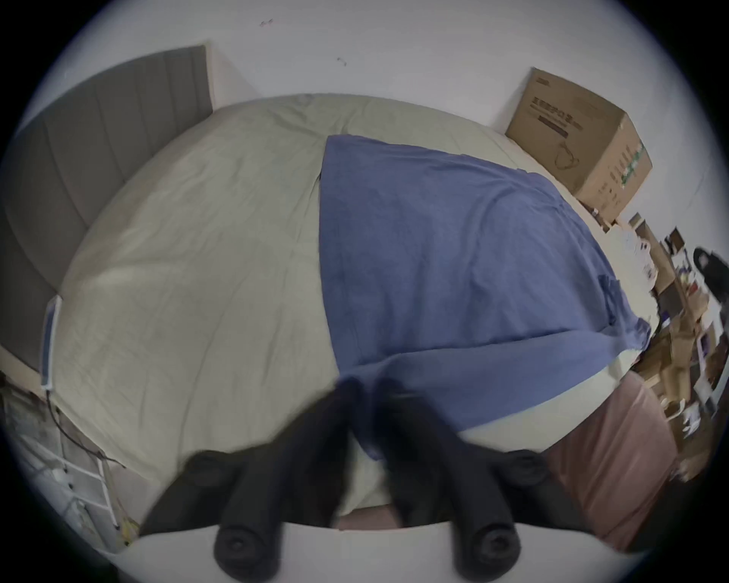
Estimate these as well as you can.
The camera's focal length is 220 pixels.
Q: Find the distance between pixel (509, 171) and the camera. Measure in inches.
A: 15.6
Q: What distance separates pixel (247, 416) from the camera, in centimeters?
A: 10.9
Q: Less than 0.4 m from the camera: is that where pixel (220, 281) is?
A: yes
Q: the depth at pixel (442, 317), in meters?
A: 0.172
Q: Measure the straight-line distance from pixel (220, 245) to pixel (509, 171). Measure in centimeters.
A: 59.4
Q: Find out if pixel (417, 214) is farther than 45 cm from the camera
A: no
